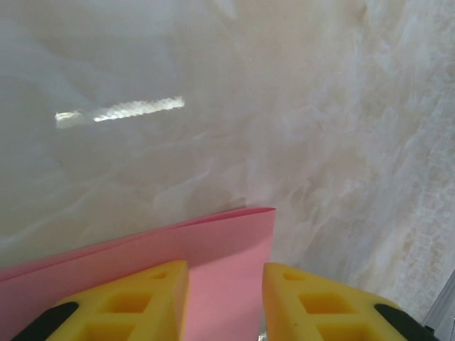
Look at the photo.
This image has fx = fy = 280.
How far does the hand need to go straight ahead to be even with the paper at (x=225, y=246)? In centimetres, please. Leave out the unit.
1.1
